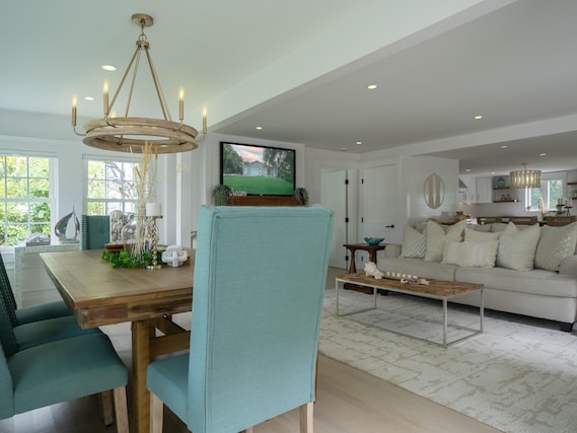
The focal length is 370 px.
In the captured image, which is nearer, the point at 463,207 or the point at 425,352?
the point at 425,352

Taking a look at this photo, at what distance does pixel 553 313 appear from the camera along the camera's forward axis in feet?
11.4

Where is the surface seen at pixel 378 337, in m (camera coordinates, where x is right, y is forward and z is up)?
(0.82, 3.35, -1.09)

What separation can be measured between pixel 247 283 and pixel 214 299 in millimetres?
118

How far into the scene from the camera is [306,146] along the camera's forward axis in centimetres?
695

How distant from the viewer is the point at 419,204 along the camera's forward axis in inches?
280

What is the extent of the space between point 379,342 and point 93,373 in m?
2.35

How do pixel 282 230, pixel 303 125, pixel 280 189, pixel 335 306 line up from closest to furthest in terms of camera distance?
pixel 282 230 → pixel 335 306 → pixel 303 125 → pixel 280 189

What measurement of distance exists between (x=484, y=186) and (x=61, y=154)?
11.4 meters

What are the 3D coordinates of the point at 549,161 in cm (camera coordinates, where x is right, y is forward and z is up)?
(561, 787, 118)

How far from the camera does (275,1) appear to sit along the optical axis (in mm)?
2369

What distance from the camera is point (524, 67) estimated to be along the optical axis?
3226 mm

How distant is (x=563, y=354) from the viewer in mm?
2851

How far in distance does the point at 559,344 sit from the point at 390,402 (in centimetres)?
191

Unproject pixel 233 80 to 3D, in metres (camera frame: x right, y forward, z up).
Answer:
(-0.55, 3.82, 1.38)

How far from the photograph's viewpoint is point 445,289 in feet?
10.6

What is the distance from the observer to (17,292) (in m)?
4.11

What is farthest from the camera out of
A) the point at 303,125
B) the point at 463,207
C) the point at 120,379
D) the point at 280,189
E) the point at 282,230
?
the point at 463,207

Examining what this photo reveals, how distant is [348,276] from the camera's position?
13.1 ft

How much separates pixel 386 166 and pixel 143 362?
647cm

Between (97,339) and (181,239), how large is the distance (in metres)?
3.70

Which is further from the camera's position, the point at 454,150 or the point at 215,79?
the point at 454,150

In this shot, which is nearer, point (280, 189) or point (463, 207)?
point (280, 189)
